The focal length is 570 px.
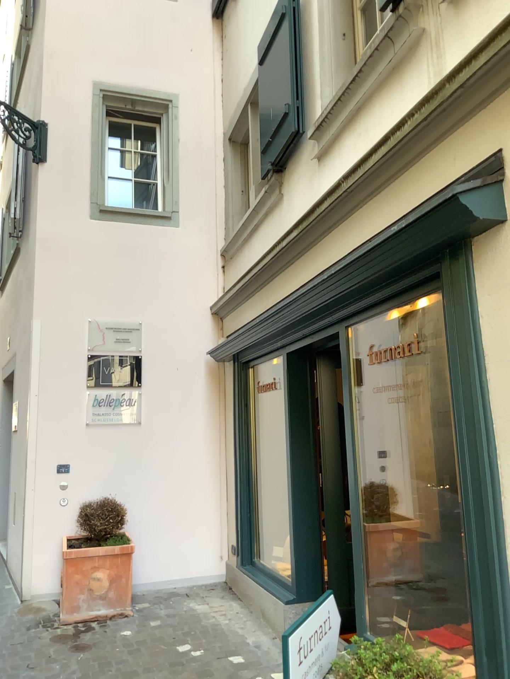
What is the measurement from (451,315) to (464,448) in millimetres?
516

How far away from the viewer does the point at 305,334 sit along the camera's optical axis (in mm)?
3756

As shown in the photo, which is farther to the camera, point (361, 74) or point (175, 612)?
point (175, 612)

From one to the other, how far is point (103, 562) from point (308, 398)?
2.10 meters

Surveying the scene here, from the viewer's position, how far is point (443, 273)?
2320 mm

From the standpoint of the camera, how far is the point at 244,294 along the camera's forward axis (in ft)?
16.0

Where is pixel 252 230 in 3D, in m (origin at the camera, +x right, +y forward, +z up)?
(-0.03, 4.93, 0.93)

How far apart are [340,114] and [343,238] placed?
0.74 meters

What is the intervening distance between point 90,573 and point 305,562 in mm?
1736

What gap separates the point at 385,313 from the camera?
9.72 feet

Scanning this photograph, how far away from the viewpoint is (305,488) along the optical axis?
4.09 m

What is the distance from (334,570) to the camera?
3.21 metres

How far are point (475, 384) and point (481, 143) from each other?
2.95ft

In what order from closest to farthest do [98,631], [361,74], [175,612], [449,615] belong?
1. [361,74]
2. [449,615]
3. [98,631]
4. [175,612]

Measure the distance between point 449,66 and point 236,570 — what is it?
4.14 m

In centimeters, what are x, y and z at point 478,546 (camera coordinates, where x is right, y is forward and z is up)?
(80, 205, -76)

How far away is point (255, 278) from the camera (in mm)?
4402

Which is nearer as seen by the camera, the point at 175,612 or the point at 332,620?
the point at 332,620

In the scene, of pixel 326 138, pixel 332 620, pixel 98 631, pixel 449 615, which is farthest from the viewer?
pixel 98 631

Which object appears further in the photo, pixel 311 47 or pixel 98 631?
pixel 98 631

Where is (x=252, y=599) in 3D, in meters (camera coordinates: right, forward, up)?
(-0.03, 4.47, -2.07)

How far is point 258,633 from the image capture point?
4.06 meters

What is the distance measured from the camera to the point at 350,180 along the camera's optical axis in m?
2.84
